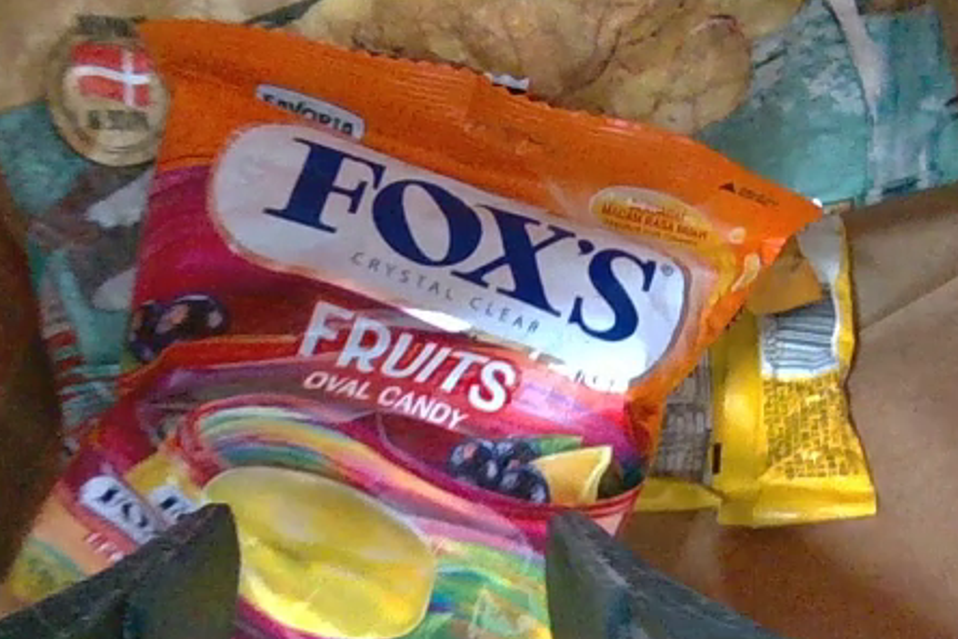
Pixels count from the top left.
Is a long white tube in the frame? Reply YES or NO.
NO
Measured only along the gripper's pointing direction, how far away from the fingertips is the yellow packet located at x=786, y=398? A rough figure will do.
Approx. 7 cm
